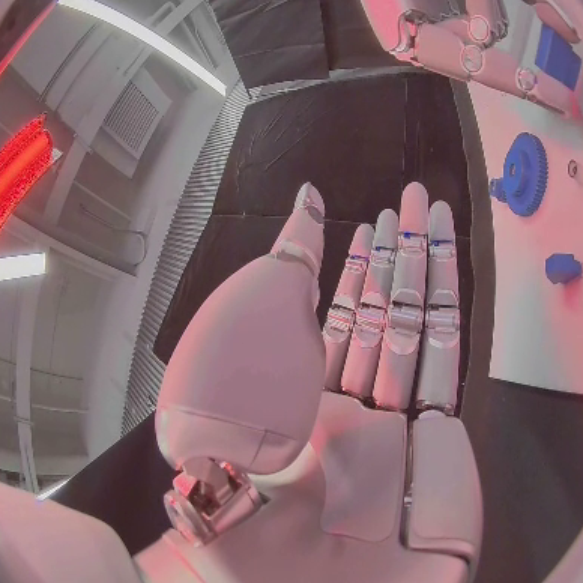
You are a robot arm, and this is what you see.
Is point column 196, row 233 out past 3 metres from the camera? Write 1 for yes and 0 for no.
0
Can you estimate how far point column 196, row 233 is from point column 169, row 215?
roughly 0.56 metres
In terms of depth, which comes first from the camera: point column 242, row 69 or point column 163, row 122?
point column 242, row 69
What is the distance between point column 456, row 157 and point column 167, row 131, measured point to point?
roughly 2.66 metres
